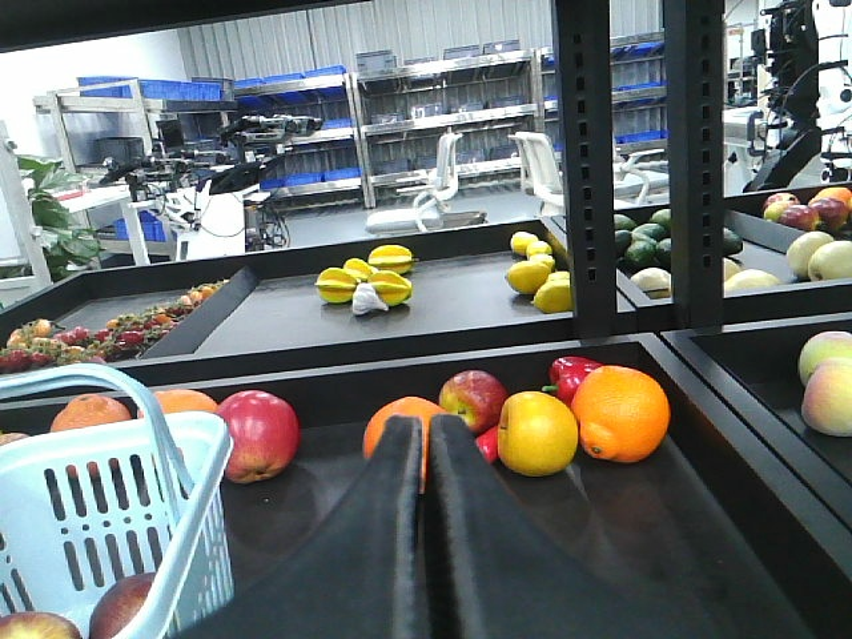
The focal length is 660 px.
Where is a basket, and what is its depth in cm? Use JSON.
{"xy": [104, 505], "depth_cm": 54.1}
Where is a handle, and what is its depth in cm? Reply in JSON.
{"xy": [75, 373], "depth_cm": 36.6}
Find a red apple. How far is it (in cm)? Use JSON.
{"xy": [261, 420], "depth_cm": 70.0}
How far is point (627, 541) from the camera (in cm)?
56.2
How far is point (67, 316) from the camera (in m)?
1.526
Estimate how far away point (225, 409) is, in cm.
71.1
